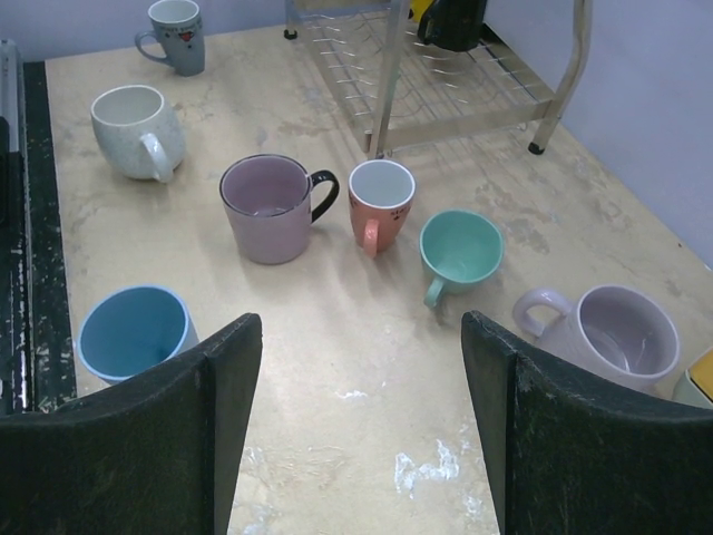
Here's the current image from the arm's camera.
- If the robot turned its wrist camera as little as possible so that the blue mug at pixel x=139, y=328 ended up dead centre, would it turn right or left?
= left
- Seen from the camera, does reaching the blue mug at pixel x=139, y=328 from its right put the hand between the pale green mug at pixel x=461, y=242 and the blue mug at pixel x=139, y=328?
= yes
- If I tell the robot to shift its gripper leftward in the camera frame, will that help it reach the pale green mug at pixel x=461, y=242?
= no
